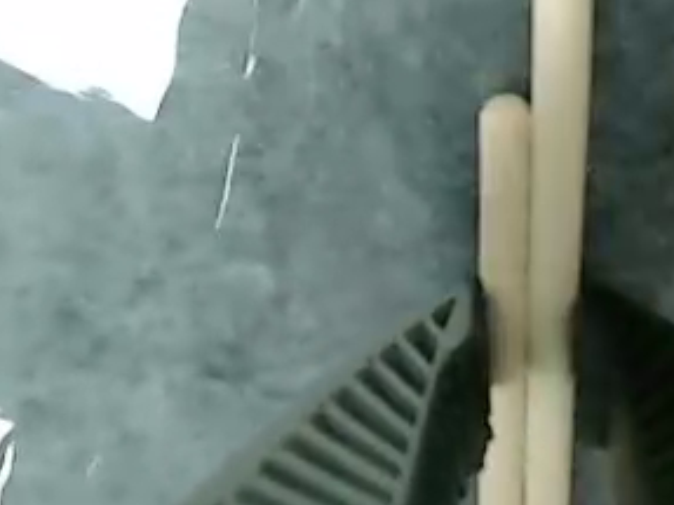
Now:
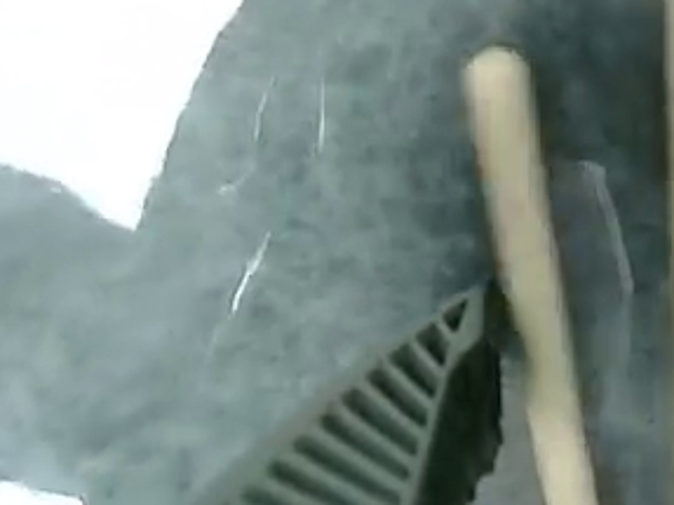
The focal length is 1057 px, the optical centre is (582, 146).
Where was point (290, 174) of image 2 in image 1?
[110, 196]
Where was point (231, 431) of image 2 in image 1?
[58, 422]
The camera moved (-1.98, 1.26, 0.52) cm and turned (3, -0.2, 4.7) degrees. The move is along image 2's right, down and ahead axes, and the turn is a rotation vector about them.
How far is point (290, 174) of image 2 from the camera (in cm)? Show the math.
Same point in image 1: (110, 196)
Lens distortion: small
With the camera's turn undone = (110, 196) rotated by (-3, 0.2, -4.7) degrees = (120, 290)
Shift in x = 120 − 290 = -170 px
Pixels from centre = 120 − 582 = -462 px
Depth = (focal length × move right − pixels from centre × move ahead) ÷ shift = (1057 × (-1.98) − (-462) × 0.52) ÷ (-170) = (-2092.86 − (-240.24)) ÷ (-170) = -1852.62 ÷ (-170) = 10.9 cm
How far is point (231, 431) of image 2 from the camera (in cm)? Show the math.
Same point in image 1: (58, 422)
Lens distortion: small
With the camera's turn undone = (58, 422) rotated by (-3, 0.2, -4.7) degrees = (81, 524)
Shift in x = 81 − 231 = -150 px
Pixels from centre = 81 − 582 = -501 px
Depth = (focal length × move right − pixels from centre × move ahead) ÷ shift = (1057 × (-1.98) − (-501) × 0.52) ÷ (-150) = (-2092.86 − (-260.52)) ÷ (-150) = -1832.34 ÷ (-150) = 12.2 cm
